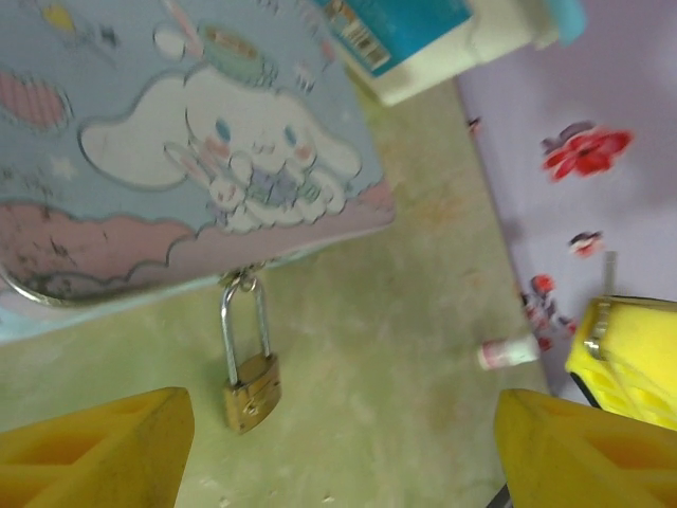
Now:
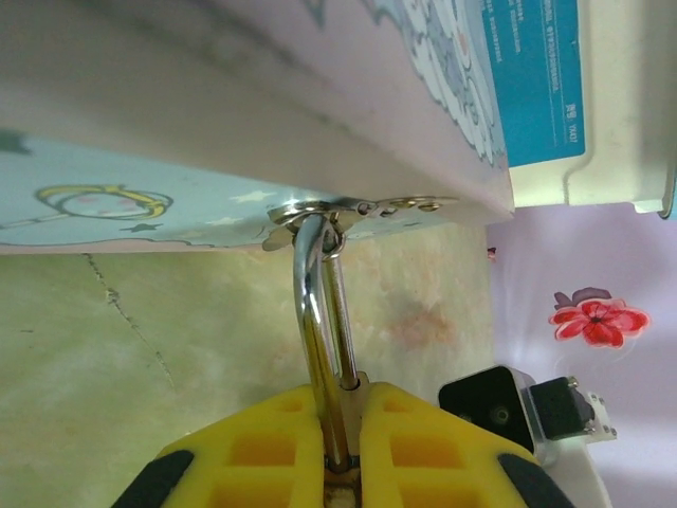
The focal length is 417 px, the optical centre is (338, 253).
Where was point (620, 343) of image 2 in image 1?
[610, 165]
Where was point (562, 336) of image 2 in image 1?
[557, 177]
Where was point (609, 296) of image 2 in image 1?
[591, 126]
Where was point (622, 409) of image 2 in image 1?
[623, 223]
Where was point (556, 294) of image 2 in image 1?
[543, 142]
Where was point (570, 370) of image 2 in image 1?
[572, 207]
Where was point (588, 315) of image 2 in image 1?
[576, 151]
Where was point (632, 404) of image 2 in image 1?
[630, 217]
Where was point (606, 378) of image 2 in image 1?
[604, 201]
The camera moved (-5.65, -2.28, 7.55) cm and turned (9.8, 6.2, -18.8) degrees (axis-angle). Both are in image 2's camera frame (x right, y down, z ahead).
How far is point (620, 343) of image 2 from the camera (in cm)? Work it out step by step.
In image 1: (610, 165)
Lens distortion: small
Without the rotation = (610, 165) rotated by (-9.8, -6.2, 18.8) degrees = (551, 318)
Disparity in x = 551 - 620 = -69 px
Pixels from centre = 551 - 338 = 213 px
Depth = (focal length × move right - pixels from centre × move ahead) / disparity = (417 × (-5.65) - 213 × 7.55) / (-69) = (-2356.05 - 1608.15) / (-69) = -3964.2 / (-69) = 57.5 cm
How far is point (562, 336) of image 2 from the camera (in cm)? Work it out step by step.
In image 1: (557, 177)
Lens distortion: small
Without the rotation = (557, 177) rotated by (-9.8, -6.2, 18.8) degrees = (503, 313)
Disparity in x = 503 - 562 = -59 px
Pixels from centre = 503 - 338 = 165 px
Depth = (focal length × move right - pixels from centre × move ahead) / disparity = (417 × (-5.65) - 165 × 7.55) / (-59) = (-2356.05 - 1245.75) / (-59) = -3601.8 / (-59) = 61.0 cm
